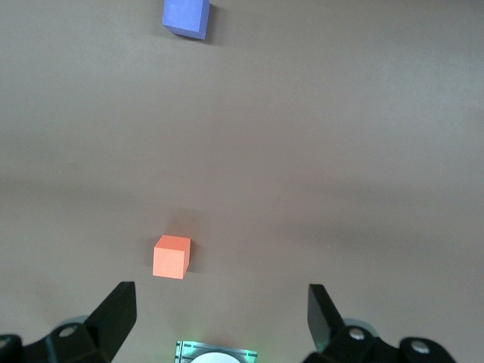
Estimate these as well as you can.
In the frame, which way do you look from the orange block at <172, 249> to find the blue block at <185, 17>: down or up?
up
Is a gripper opening of 10 cm too small to fit around the orange block at <172, 249>?
no
